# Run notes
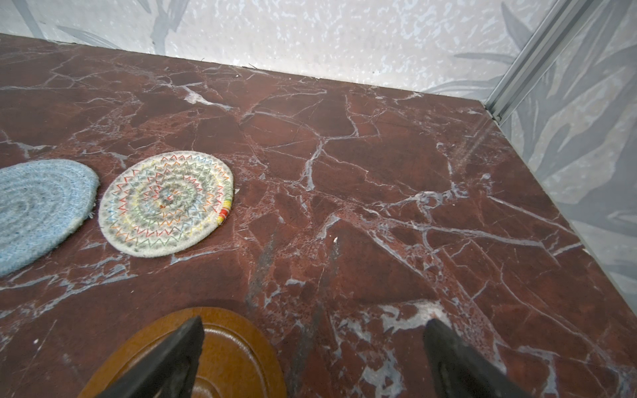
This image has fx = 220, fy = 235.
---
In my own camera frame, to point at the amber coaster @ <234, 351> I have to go down.
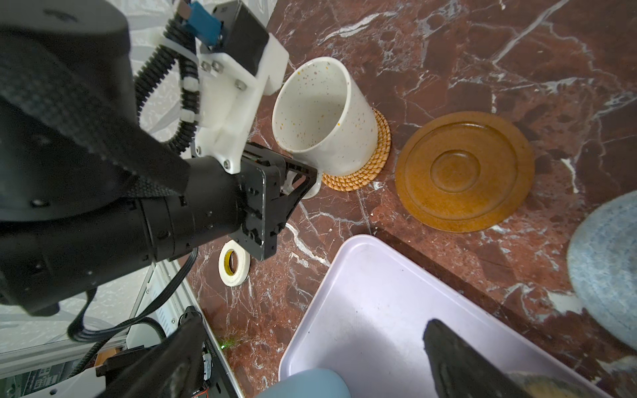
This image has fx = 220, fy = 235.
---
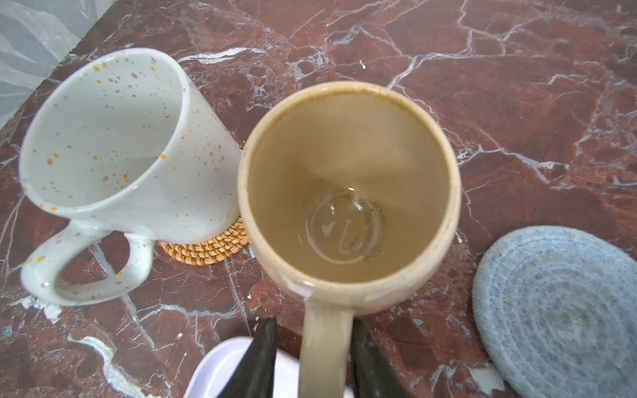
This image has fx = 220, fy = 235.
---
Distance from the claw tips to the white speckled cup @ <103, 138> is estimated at 17 centimeters.
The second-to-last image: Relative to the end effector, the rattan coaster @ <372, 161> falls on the right.
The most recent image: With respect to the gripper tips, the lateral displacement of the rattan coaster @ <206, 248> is 8 centimeters to the left.
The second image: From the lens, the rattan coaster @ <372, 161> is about 27 centimeters away.
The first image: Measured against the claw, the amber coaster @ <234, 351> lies left.
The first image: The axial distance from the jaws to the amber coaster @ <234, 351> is 2 centimeters.
